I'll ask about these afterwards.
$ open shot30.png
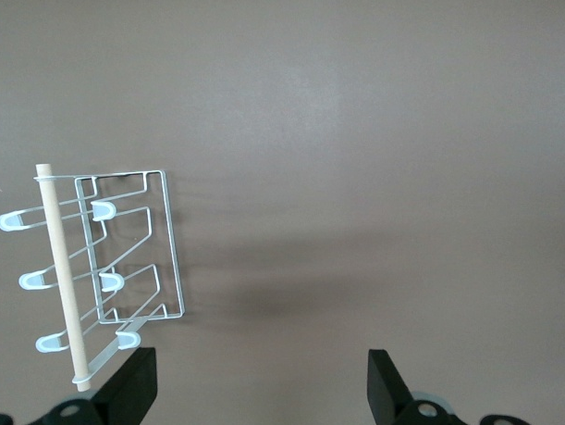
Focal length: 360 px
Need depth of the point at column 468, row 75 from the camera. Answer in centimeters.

50.3 cm.

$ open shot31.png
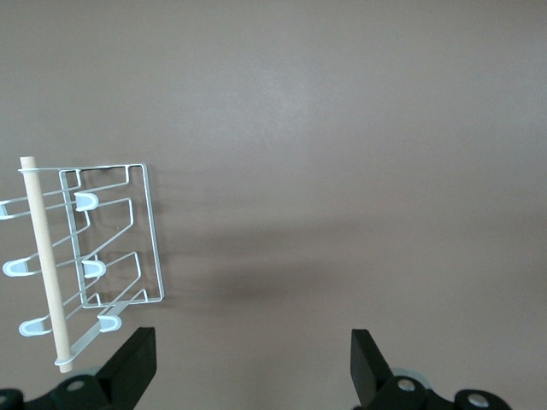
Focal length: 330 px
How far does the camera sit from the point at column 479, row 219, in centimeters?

55.2 cm.

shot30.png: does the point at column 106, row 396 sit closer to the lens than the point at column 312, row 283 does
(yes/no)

Yes.

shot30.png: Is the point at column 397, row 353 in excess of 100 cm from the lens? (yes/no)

No.

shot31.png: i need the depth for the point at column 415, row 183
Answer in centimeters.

53.9 cm.

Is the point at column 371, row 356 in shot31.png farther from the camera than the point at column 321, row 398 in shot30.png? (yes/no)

No.

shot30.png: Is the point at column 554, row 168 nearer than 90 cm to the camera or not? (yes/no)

Yes.

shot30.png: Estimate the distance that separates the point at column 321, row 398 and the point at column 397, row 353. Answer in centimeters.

14.6 cm.

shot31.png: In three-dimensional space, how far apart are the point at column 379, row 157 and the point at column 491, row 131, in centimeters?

18.6 cm.

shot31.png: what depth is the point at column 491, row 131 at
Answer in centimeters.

52.9 cm.

